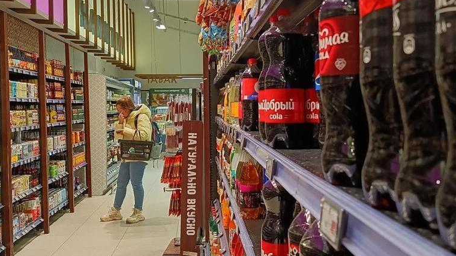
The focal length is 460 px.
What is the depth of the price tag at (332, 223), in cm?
68.1
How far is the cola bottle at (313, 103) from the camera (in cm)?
132.3
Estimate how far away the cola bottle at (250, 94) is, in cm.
193.7
